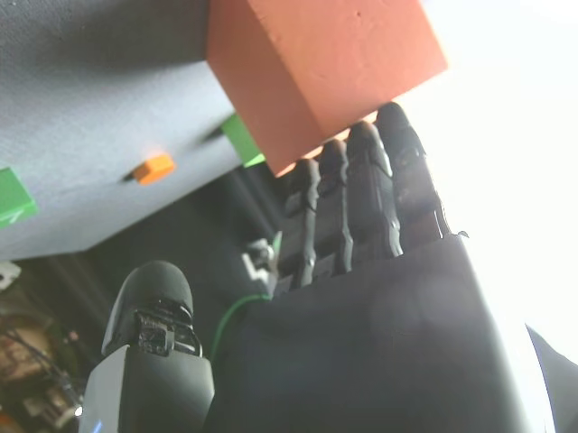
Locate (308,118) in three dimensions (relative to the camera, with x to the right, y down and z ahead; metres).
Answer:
(0.000, -0.057, 0.152)

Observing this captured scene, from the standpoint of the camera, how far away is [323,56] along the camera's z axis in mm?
152

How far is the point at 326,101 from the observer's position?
15.0 cm

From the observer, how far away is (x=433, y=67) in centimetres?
17.5

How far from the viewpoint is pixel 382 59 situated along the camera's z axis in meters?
0.164

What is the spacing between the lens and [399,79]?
0.166 meters

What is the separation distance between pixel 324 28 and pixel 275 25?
2.6cm

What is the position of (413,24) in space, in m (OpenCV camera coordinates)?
(0.061, -0.121, 0.173)

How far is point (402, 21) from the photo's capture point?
0.557ft

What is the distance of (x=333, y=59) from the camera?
15.3cm

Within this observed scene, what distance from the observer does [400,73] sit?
0.547ft

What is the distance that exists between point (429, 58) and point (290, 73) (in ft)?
0.292

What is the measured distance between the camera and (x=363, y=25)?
0.161m

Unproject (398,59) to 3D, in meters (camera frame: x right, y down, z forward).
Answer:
(0.050, -0.097, 0.167)
